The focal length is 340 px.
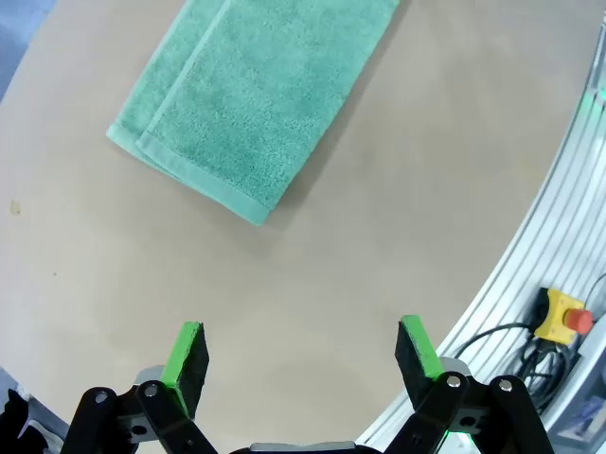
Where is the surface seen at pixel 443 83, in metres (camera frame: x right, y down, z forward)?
(0.138, -0.146, 0.295)

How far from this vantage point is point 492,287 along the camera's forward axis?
1.561 ft

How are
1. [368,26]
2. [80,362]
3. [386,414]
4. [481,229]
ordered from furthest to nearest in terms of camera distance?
[386,414], [80,362], [481,229], [368,26]

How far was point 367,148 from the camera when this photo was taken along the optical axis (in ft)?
1.00

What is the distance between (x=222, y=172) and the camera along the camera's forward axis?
0.991ft

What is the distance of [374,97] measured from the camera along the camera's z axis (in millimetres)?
298

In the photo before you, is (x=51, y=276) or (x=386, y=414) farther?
(x=386, y=414)

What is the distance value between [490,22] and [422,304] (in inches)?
12.43

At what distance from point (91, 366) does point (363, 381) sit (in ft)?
1.06

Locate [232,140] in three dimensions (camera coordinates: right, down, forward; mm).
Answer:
(-64, -84, 300)

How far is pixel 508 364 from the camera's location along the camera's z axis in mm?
502

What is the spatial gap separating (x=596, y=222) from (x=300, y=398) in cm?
58.6

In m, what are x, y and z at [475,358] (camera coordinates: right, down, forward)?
(0.287, 0.208, 0.494)

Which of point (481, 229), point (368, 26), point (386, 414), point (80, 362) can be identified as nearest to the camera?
point (368, 26)

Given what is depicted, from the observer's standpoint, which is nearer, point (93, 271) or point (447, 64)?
point (447, 64)

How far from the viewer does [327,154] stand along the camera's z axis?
0.31 m

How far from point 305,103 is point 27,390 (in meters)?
0.54

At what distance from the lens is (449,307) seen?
0.33m

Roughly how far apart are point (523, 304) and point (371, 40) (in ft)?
1.54

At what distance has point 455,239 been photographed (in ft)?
1.05

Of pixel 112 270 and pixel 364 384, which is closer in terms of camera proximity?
pixel 112 270

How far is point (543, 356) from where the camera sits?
469mm

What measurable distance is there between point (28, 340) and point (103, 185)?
25.3 centimetres
